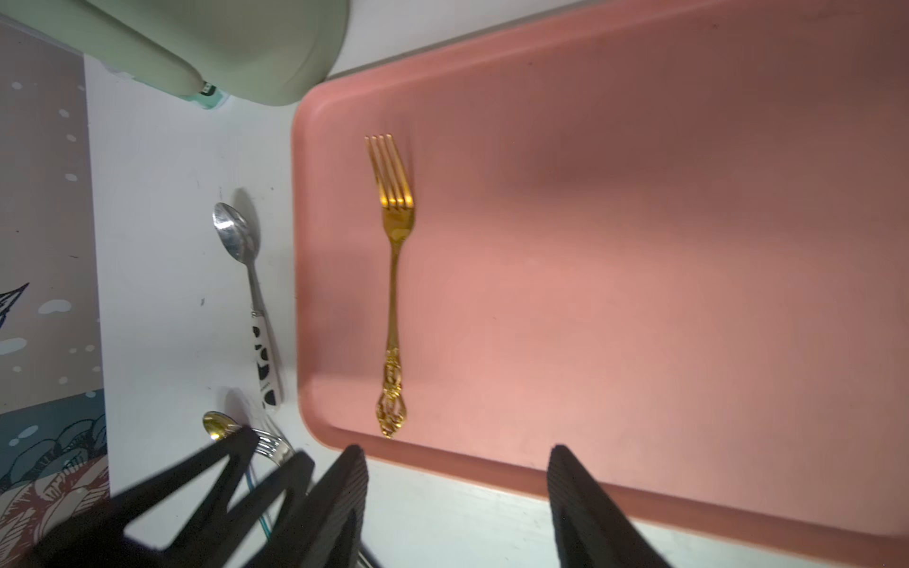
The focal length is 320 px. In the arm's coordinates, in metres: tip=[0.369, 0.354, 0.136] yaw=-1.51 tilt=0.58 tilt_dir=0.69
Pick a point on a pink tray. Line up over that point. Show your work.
Pink tray: pixel (655, 261)
Going straight down, the gripper lands at: (525, 364)
Gap right in the image ≈ 0.073 m
Gap up in the image ≈ 0.062 m
Image right, in the arm's axes = (cos(yaw), sin(yaw)) = (cos(-1.51), sin(-1.51)) = (0.061, -0.998)
Image up, in the arm's axes = (-sin(yaw), cos(yaw)) = (0.998, 0.061)
Move = gap right × image right + gap up × image up = 0.073 × (0.061, -0.998) + 0.062 × (0.998, 0.061) = (0.066, -0.069) m
Target = tip + move = (0.369, 0.354) + (0.066, -0.069) = (0.435, 0.285) m
Length of the move = √(0.066² + (-0.069)²) = 0.095 m
Lined up before moving (within 0.02 m)? 0.095 ≥ 0.02, so no
